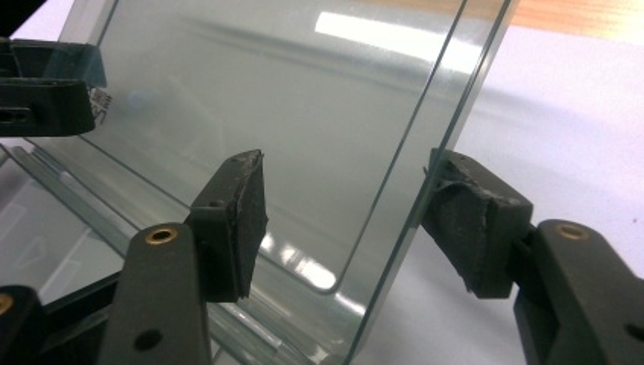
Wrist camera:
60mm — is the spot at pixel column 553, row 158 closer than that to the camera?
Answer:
No.
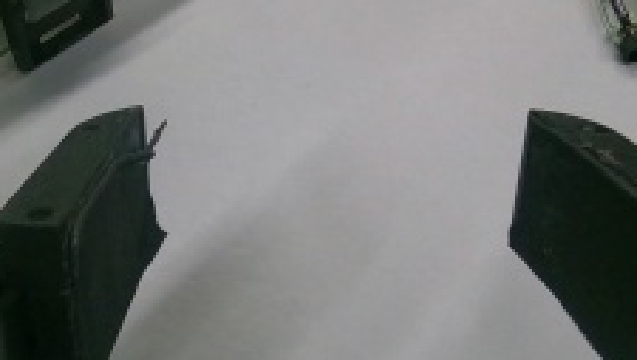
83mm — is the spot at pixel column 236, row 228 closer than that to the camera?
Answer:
No.
